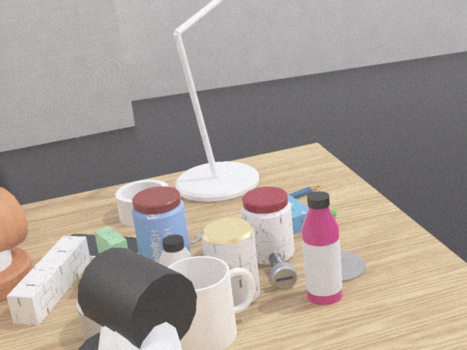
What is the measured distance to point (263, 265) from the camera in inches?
47.18

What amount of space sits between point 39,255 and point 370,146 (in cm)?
240.5

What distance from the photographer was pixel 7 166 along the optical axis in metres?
3.747

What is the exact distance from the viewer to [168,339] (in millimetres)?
663

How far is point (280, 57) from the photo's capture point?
4579mm

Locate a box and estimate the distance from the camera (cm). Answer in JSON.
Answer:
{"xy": [48, 281], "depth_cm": 113.4}

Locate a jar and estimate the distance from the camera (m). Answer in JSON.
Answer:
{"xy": [269, 222], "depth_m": 1.160}

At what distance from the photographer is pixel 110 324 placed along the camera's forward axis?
667 mm

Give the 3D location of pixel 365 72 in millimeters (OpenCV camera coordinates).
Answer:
(775, -603, 4568)

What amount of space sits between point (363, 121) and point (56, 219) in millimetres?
2593

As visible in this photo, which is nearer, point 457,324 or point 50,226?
point 457,324

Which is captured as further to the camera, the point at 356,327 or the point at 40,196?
the point at 40,196

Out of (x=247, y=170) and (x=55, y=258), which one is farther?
(x=247, y=170)

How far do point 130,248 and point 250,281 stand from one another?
12.09 inches

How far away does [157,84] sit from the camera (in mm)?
4517

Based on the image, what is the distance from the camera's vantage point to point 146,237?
1.178 m

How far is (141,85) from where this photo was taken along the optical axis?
14.781 feet

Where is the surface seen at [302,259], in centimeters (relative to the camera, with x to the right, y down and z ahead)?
(10.7, 13.1, 120.4)

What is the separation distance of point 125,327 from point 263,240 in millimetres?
544
